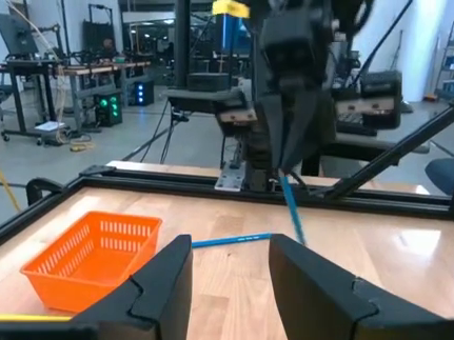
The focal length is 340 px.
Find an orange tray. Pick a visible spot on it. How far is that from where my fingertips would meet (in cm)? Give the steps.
Where the fingertips would meet: pixel (234, 251), depth: about 11.0 cm
Orange tray: pixel (90, 254), depth: about 47.5 cm
Ahead = object depth - fingertip depth = 47.5 - 11.0 = 36.5 cm
Right of the fingertips: about -16.7 cm
Down from the fingertips: about 6.7 cm
Total distance = sqrt(ahead^2 + right^2 + down^2) = sqrt(36.5^2 + (-16.7)^2 + 6.7^2) = 40.7 cm
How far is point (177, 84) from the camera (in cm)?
115.1
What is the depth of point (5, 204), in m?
2.574
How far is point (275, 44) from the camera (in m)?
0.303
